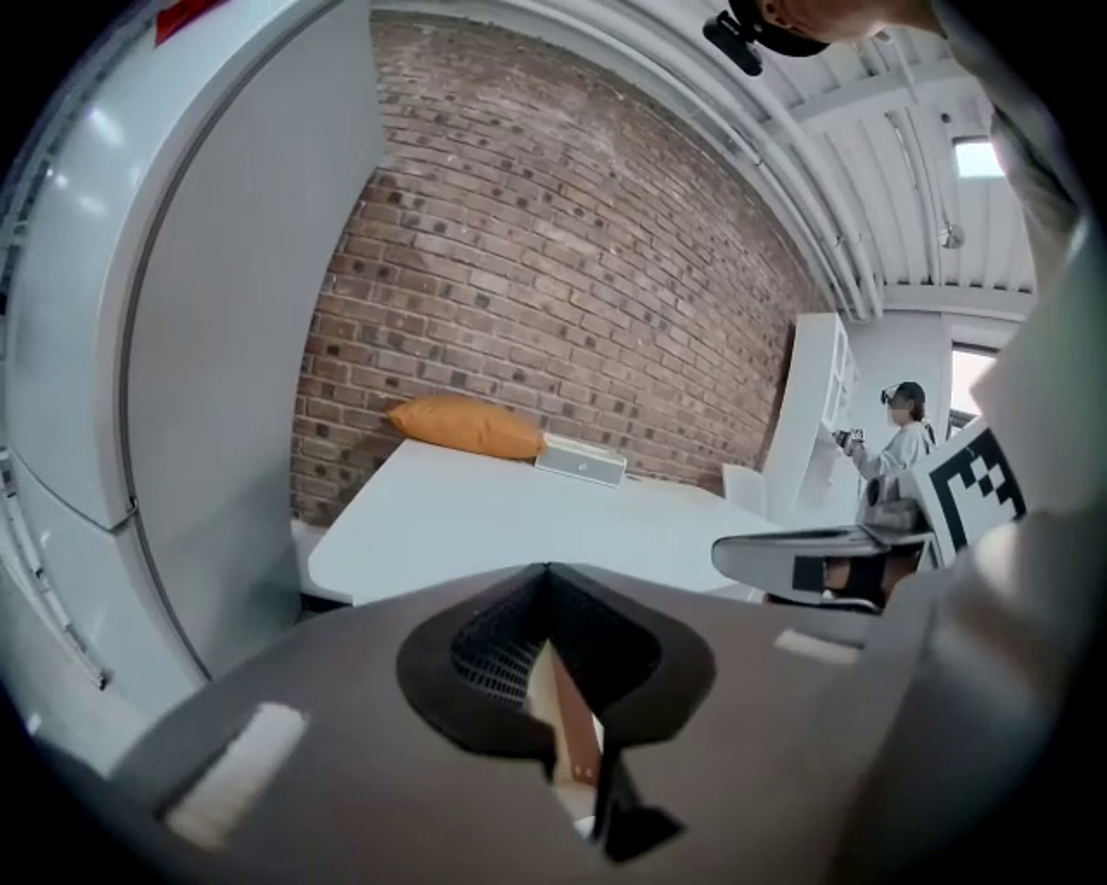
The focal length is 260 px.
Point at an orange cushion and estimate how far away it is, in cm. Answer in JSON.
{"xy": [455, 422], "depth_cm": 58.7}
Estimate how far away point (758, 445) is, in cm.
138.3
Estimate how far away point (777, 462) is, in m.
1.26
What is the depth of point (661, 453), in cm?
107.3
